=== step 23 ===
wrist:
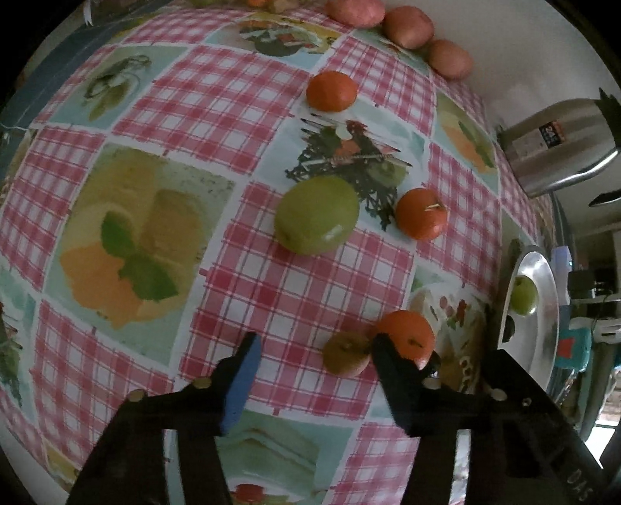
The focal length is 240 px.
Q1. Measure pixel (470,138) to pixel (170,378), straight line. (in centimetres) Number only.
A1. 36.3

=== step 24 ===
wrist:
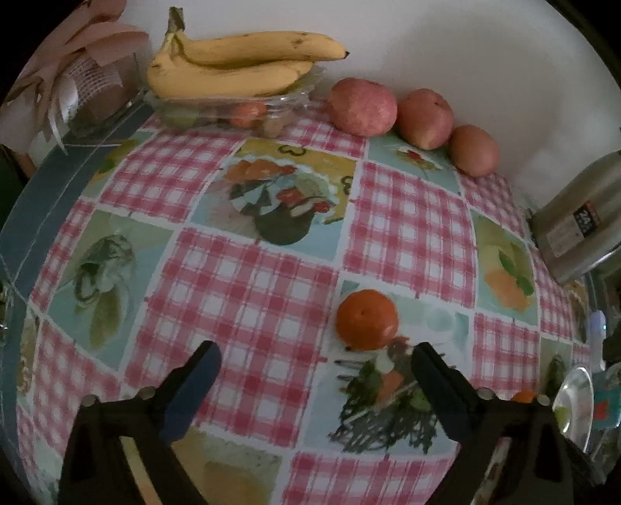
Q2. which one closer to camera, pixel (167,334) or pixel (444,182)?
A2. pixel (167,334)

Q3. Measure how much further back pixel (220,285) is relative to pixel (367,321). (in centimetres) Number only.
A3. 2.3

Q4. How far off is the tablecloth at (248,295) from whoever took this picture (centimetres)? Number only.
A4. 14.9

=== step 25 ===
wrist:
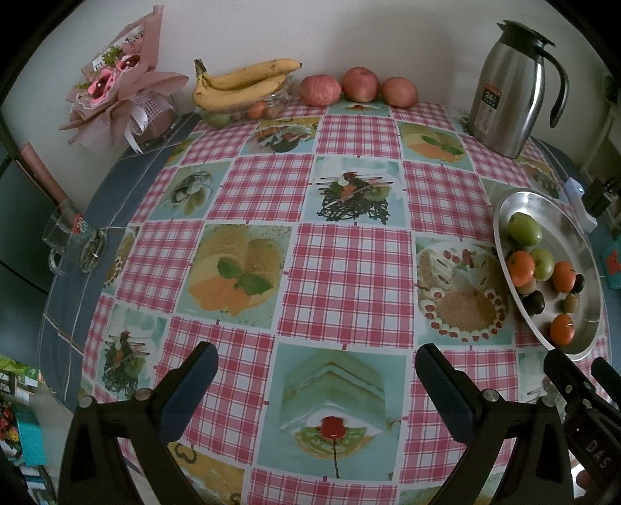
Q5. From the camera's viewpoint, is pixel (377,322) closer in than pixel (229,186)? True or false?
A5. True.

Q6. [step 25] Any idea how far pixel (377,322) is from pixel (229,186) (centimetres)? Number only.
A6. 25.4

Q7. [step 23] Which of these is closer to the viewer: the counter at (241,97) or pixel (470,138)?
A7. counter at (241,97)

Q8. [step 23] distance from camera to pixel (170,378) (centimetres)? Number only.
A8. 10.6

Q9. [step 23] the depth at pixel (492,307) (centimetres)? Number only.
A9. 18.9

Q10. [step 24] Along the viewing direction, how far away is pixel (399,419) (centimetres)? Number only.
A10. 13.0

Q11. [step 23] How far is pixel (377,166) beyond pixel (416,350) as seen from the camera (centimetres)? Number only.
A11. 4.3

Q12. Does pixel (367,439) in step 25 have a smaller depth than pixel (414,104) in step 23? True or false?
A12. True.

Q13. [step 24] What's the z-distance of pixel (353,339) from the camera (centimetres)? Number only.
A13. 12.9

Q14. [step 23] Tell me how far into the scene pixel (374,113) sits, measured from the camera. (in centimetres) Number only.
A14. 16.6

